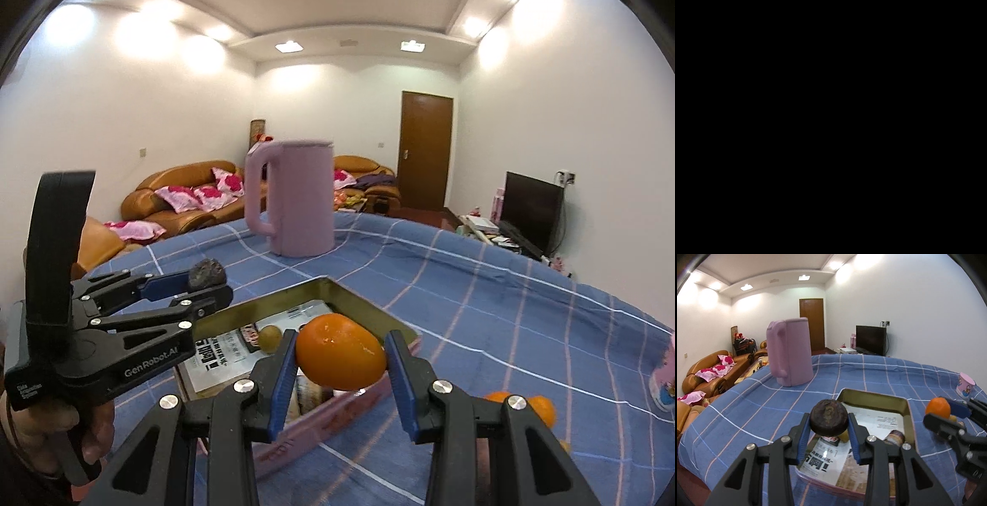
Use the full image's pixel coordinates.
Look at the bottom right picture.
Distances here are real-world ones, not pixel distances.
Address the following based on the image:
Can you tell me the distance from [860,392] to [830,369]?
22.4 cm

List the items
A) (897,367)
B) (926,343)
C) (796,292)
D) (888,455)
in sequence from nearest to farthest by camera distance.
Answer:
(888,455) → (897,367) → (926,343) → (796,292)

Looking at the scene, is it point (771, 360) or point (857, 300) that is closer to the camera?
point (771, 360)

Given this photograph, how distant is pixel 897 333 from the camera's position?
4.267ft

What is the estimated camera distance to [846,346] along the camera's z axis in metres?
2.880

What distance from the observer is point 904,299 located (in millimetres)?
963

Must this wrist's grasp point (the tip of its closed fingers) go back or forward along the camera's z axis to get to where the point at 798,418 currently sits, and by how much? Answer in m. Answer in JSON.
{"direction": "forward", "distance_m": 0.105}

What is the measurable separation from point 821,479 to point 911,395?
1.078ft

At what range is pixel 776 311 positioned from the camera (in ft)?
10.472

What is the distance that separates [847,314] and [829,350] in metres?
1.770

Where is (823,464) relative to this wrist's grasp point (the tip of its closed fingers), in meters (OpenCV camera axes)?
(-0.007, 0.080, 0.017)

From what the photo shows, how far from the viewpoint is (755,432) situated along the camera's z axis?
0.194 meters

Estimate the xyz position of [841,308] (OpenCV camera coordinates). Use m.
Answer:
(0.352, -2.046, 2.582)

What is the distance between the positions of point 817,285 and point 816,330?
1.880 meters

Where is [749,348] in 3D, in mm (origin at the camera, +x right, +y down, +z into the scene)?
(-2477, -1201, 2954)

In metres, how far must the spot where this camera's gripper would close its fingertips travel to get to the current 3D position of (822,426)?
0.030

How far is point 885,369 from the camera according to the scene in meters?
0.405

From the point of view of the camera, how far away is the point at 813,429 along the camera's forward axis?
0.106 meters

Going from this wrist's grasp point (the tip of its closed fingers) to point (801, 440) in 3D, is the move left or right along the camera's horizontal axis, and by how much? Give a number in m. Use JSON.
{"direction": "left", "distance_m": 0.020}

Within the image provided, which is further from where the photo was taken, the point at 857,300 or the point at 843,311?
the point at 843,311

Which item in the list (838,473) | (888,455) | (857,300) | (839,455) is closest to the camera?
(888,455)

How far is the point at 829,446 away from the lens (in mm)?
176

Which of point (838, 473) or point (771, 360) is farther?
point (771, 360)

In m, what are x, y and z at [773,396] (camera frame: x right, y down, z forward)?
(-0.159, 0.028, 0.316)

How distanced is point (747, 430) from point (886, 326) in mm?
1907

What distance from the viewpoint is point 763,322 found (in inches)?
125.72

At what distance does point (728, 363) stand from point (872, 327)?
10.013 feet
